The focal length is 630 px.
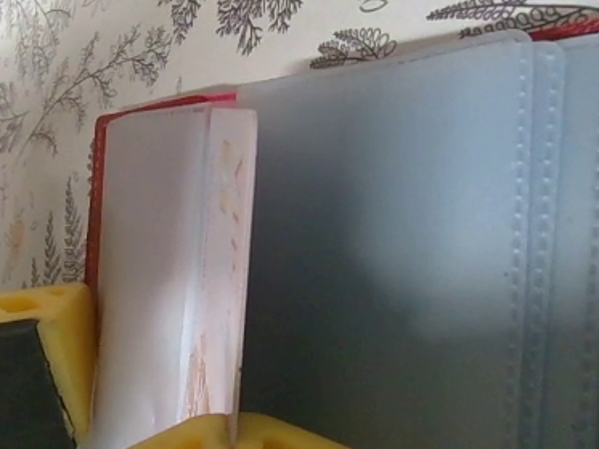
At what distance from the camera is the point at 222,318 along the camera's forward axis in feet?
0.31

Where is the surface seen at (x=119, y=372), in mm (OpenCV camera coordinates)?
(-42, 34, 142)

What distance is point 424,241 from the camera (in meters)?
0.09

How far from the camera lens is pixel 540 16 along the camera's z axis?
8.9cm

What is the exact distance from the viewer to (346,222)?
0.317 feet

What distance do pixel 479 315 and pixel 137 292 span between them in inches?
3.20

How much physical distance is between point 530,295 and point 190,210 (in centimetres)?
6.3

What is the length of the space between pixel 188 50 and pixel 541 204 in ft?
0.36

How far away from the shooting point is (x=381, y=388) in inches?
3.55

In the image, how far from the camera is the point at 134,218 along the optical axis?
139mm

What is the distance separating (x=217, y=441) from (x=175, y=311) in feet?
0.15

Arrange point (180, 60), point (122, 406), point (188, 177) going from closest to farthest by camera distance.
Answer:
point (188, 177), point (122, 406), point (180, 60)

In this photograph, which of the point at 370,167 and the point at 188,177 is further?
the point at 188,177

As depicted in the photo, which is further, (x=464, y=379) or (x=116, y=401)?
(x=116, y=401)

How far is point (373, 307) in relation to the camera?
3.60 inches

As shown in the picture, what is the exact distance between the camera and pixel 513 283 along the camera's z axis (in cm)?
7.7

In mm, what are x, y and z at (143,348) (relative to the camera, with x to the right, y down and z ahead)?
(-34, 27, 133)

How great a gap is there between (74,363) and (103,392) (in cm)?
1.1

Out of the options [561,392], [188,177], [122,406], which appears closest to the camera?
[561,392]

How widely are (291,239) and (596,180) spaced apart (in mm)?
48

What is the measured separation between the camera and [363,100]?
3.81 inches

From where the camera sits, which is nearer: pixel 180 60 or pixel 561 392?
pixel 561 392

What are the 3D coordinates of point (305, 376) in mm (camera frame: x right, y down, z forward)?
(1, 24, 102)
